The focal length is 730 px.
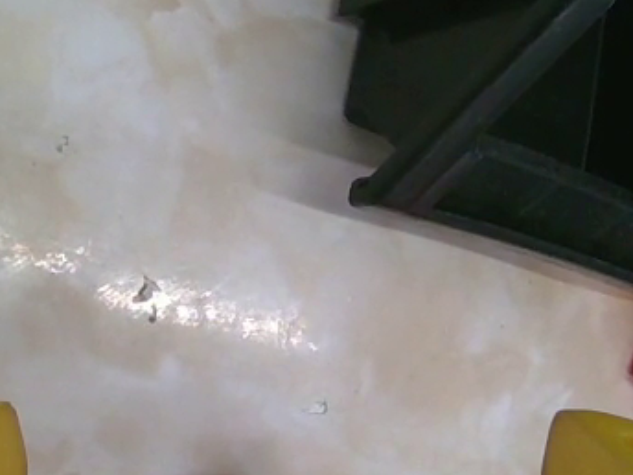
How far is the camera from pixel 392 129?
0.549 feet

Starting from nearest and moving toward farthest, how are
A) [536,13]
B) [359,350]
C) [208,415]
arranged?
1. [536,13]
2. [208,415]
3. [359,350]

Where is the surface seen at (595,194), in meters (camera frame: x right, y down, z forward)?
(0.066, -0.011, 0.176)

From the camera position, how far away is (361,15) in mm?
184

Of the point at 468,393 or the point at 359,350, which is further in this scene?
the point at 468,393

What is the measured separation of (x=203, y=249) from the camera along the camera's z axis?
0.169m

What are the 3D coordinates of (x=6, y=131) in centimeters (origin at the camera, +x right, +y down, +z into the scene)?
(-6.3, -2.1, 14.2)

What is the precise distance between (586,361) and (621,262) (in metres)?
0.065

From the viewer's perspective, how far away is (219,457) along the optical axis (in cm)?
17.4

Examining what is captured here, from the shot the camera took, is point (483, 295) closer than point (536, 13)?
No

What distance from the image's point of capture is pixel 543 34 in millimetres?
128

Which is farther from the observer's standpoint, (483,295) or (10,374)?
(483,295)

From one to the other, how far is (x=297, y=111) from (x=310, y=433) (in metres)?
0.082

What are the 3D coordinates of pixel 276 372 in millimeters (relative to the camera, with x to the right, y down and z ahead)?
(-10, 33, 182)

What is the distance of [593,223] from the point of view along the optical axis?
184 mm

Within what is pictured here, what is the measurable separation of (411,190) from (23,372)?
0.089 meters

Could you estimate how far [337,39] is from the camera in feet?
0.619

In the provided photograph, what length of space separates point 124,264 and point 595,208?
0.113m

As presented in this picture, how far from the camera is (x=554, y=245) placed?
18.7cm

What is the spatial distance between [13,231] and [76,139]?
2.3 centimetres

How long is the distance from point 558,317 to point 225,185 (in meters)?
0.131

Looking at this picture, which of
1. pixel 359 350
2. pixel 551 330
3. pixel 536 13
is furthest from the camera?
pixel 551 330

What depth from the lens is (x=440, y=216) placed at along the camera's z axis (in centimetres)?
16.7
